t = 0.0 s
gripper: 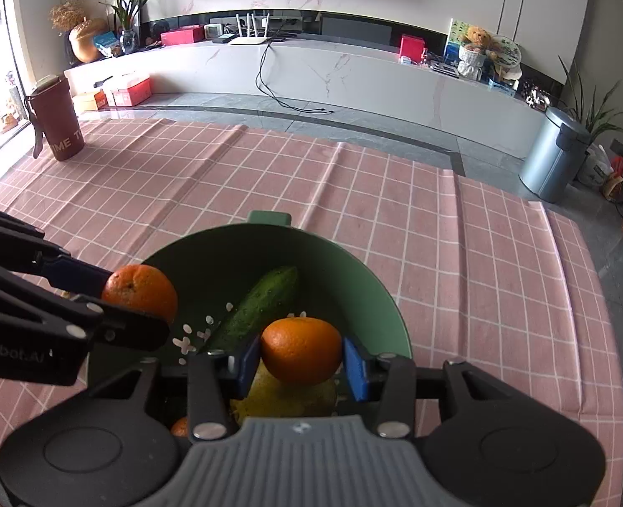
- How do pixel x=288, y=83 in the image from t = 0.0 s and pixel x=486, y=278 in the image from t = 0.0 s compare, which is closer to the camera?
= pixel x=486, y=278 in the image from t = 0.0 s
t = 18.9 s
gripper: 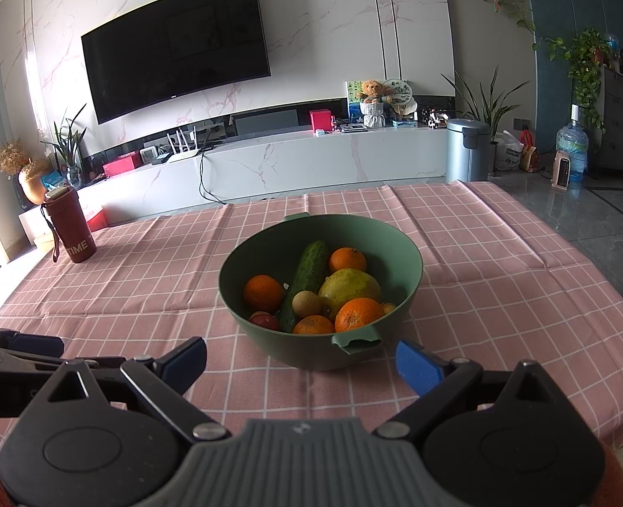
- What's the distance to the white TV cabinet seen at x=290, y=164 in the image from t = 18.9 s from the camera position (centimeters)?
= 172.8
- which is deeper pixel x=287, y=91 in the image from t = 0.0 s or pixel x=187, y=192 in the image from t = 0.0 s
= pixel x=287, y=91 in the image from t = 0.0 s
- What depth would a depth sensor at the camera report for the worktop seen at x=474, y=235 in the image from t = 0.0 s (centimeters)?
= 34.7
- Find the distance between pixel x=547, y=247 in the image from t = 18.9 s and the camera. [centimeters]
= 39.7
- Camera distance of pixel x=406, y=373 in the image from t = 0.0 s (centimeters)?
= 8.4
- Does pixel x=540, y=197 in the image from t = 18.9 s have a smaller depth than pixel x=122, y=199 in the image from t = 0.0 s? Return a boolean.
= False
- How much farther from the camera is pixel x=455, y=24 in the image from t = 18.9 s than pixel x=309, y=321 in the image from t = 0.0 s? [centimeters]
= 132.9
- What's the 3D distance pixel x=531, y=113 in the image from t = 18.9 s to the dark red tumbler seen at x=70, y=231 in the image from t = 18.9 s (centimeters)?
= 270.9
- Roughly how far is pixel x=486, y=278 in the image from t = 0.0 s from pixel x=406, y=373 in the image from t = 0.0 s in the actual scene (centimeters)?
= 27.5
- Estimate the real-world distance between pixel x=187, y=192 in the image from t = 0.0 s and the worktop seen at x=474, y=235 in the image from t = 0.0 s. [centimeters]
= 35.8
